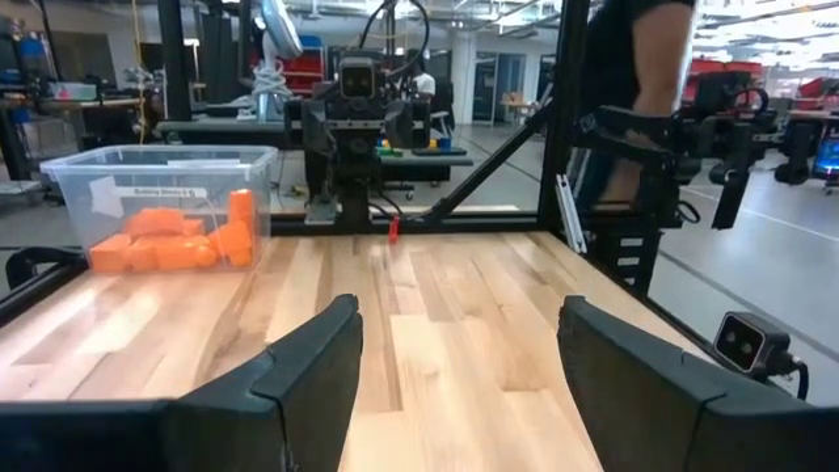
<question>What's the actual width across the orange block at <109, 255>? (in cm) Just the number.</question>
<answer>4.6</answer>
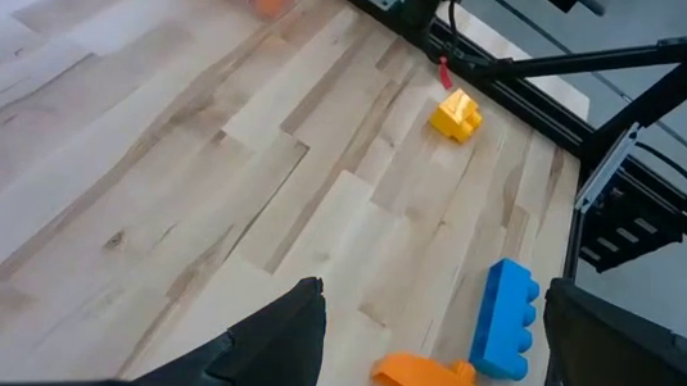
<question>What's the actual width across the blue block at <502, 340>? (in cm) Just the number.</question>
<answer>6.2</answer>
